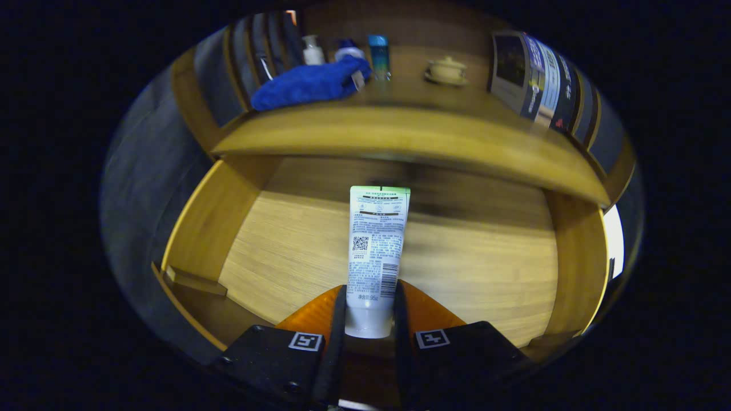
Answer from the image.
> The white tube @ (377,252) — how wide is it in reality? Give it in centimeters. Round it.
about 4 centimeters
